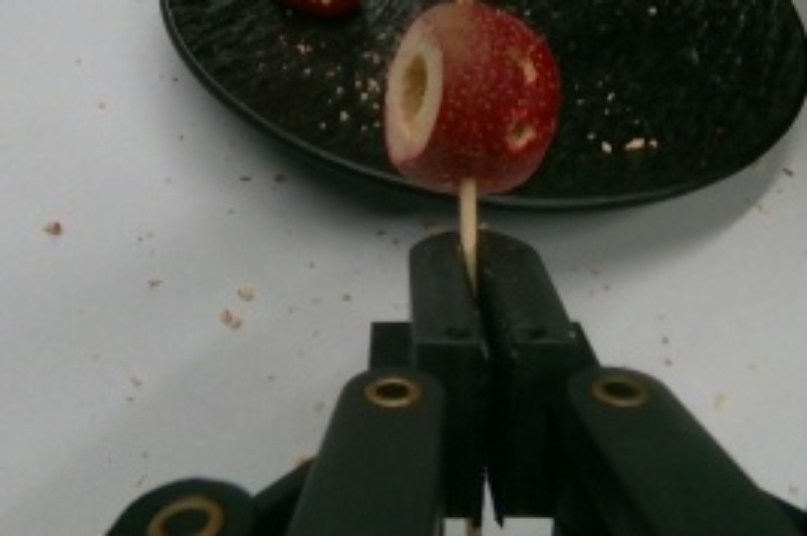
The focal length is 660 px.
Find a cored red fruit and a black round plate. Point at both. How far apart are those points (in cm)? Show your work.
Cored red fruit: at (474, 76), depth ~ 8.0 cm
Black round plate: at (660, 10), depth ~ 23.3 cm
Difference across the image ~ 10.6 cm
Depth difference = 23.3 - 8.0 = 15.3 cm
Distance = sqrt(difference across the image**2 + depth difference**2) = sqrt(10.6**2 + 15.3**2) = 18.6 cm
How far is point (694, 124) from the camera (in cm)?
18.7
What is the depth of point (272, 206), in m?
0.177
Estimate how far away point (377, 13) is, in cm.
22.0
